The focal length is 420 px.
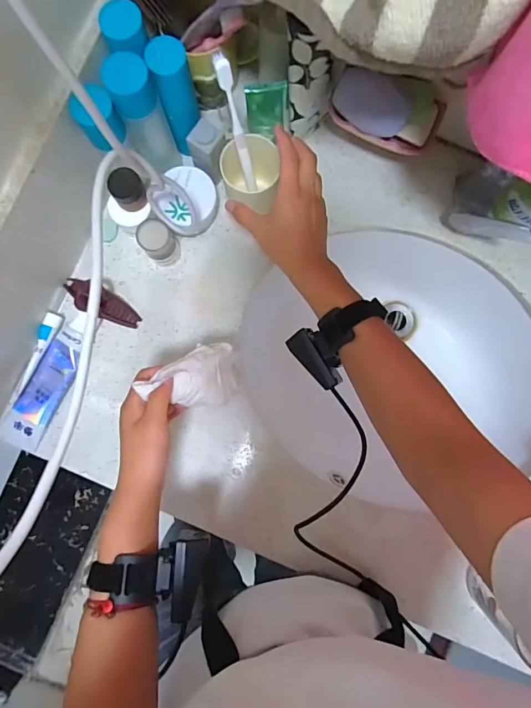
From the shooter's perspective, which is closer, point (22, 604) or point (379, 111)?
point (379, 111)

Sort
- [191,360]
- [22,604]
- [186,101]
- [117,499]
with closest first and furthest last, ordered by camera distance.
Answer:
[117,499], [191,360], [186,101], [22,604]

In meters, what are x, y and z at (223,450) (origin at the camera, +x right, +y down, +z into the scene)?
(-0.053, 0.119, 0.519)

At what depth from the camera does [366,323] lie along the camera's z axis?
394mm

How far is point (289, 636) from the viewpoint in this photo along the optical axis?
1.269ft

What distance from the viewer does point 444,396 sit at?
360 mm

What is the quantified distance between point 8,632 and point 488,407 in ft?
4.917

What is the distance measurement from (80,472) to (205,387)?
228 mm

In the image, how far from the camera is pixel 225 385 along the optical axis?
1.456ft

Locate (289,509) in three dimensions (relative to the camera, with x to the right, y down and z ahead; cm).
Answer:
(2.9, 19.2, 51.7)

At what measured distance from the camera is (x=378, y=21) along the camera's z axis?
264 millimetres

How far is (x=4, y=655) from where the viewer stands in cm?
124.1

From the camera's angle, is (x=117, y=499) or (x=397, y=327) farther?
(x=397, y=327)

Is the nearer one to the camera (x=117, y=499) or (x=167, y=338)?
(x=117, y=499)

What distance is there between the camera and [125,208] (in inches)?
19.80

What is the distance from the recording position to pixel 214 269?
54.5 centimetres

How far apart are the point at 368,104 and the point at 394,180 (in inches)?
4.60

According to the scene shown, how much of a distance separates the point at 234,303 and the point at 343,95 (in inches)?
10.50

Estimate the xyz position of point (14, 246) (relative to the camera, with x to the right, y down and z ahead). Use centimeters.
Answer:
(-30.0, -12.8, 50.0)

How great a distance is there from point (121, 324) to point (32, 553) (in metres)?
1.148

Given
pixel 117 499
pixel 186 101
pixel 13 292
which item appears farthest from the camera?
pixel 13 292

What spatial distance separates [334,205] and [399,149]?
0.103 meters

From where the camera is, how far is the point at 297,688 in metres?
0.243
